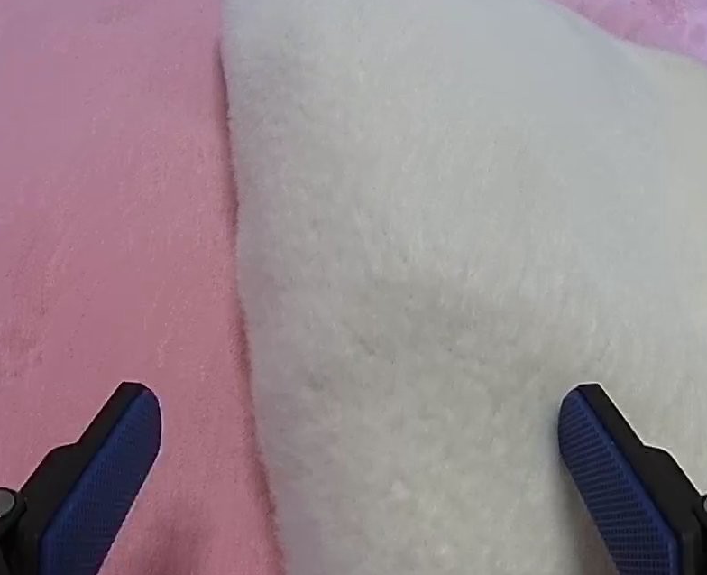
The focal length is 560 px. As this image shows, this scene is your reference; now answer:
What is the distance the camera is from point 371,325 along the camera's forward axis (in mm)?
142

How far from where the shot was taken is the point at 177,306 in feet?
0.63

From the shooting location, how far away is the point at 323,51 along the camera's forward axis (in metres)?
0.19

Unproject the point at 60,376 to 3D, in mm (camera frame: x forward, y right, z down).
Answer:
(172, -101, 32)

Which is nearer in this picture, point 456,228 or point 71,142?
point 456,228

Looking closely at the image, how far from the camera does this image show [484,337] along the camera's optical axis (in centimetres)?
13.7

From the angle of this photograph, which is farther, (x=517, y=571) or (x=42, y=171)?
(x=42, y=171)

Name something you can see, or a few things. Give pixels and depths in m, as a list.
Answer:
- pink bed (13, 190): 0.220 m
- cream fleece garment (500, 245): 0.151 m

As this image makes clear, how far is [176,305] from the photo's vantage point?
0.629 ft

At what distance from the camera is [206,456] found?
16.4 cm

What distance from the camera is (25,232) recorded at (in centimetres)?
20.6

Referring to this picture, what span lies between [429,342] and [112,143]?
0.18 meters

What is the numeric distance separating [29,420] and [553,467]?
162 mm

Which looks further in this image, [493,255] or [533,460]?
[493,255]

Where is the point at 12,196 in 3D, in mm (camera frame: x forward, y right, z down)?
(218, -156, -39)

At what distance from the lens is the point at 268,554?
0.15 m

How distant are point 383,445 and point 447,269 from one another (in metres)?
0.05

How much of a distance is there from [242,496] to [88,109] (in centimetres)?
20.5
